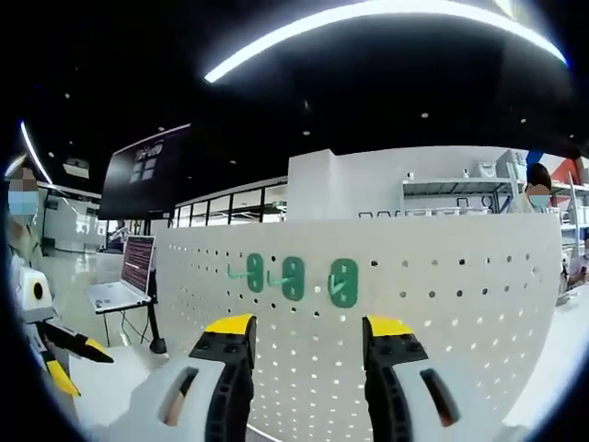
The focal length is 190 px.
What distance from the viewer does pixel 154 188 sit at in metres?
0.53

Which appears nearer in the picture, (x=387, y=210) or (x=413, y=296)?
(x=413, y=296)

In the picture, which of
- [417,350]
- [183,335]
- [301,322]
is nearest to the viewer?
[417,350]

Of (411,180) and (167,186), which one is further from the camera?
(411,180)

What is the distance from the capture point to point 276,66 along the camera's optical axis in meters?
1.58

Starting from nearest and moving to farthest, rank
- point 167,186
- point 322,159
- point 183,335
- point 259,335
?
point 259,335, point 183,335, point 167,186, point 322,159

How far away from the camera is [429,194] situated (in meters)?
2.07

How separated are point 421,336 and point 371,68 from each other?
2307mm

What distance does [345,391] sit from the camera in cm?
14.6

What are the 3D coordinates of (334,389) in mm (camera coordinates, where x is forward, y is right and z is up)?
(152, 30, -175)

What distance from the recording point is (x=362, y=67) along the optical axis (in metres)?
1.50

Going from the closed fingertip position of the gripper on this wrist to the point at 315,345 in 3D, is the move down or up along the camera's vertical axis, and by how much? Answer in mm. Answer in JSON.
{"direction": "down", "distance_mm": 65}

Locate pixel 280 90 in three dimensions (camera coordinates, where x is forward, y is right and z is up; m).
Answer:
(1.925, -0.310, 1.634)

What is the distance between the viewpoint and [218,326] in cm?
7.6

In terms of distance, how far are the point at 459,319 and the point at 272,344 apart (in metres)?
0.20

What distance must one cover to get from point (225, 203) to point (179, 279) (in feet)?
15.06

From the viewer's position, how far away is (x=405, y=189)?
1.99 m

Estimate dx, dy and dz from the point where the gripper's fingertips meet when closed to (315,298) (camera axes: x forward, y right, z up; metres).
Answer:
(0.048, -0.002, -0.014)

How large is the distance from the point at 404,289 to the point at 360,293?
39mm

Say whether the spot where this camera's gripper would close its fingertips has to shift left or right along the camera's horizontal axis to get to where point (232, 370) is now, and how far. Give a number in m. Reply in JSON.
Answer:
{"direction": "left", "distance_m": 0.035}

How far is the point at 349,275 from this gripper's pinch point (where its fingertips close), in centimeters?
4.6

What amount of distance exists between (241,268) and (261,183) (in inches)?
149.71

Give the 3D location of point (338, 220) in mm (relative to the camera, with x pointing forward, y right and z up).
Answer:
(174, 29, 5)

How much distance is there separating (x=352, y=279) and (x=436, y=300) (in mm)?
77

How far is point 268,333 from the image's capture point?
19.7cm

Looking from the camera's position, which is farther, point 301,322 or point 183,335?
point 183,335

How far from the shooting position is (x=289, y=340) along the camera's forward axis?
18.4cm
